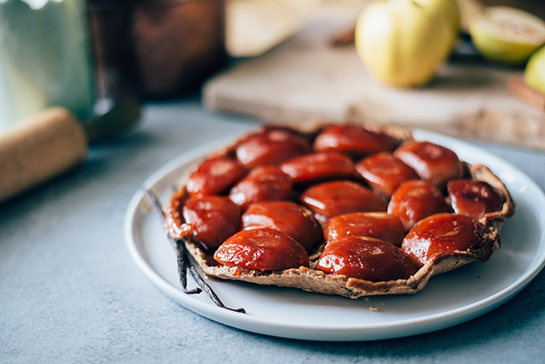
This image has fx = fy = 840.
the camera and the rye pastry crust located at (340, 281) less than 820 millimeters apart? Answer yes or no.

yes

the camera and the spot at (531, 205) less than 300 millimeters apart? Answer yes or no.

no

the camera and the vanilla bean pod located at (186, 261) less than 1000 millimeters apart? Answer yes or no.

yes

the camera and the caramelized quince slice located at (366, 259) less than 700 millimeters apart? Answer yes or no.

yes

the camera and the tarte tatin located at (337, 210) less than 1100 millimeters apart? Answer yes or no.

yes

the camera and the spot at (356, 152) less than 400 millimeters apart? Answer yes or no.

no

